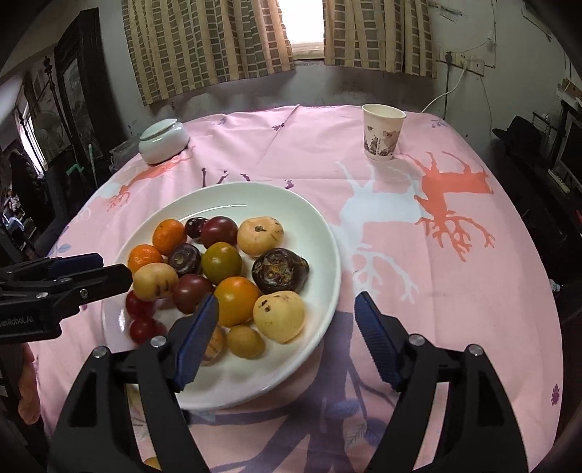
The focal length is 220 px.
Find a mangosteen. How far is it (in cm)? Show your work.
Location: (280, 271)
Edges: (251, 272), (309, 268)
Span in the image = sqrt((309 - 251)^2 + (272 - 268)^2) = 58 px
Actual span: about 5.0 cm
Depth = focal length * actual span / span in the image = 220 * 5.0 / 58 = 19.0 cm
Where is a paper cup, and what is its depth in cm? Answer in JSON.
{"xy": [382, 133], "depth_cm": 29.6}
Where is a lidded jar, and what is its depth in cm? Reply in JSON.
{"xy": [164, 140], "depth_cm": 43.9}
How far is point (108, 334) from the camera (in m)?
0.151
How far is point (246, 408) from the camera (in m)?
0.133
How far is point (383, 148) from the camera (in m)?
0.317
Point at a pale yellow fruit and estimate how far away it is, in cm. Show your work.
Location: (279, 317)
Edges: (253, 321), (306, 313)
Span in the image = sqrt((306 - 253)^2 + (321 - 313)^2) = 54 px
Actual span: about 3.8 cm
Depth = focal length * actual span / span in the image = 220 * 3.8 / 54 = 15.5 cm
